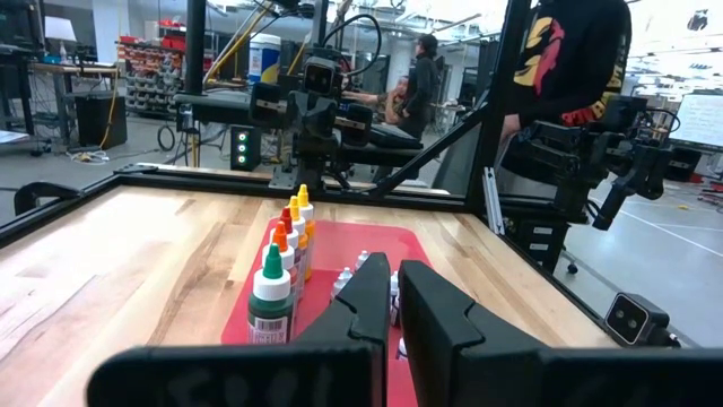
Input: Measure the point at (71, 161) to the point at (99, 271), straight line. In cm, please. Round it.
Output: 298 cm.
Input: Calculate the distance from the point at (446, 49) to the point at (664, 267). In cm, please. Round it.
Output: 292 cm.
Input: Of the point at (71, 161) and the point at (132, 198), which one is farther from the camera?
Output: The point at (71, 161).
